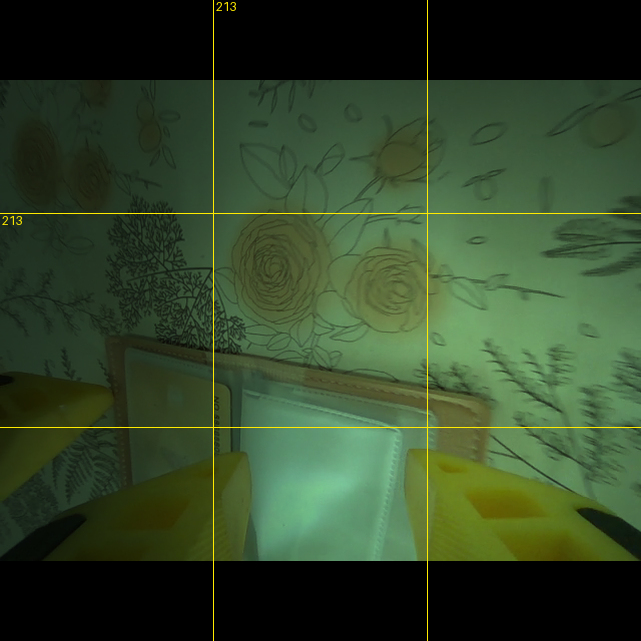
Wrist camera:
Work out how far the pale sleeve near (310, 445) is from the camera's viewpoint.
0.134 m
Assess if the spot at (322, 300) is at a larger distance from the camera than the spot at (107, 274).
Nope
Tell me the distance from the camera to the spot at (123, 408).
0.182 m
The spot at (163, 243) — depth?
0.159 m
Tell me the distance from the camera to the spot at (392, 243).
0.117 m
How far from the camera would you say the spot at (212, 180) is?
0.144 m
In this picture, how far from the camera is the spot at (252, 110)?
0.132 m
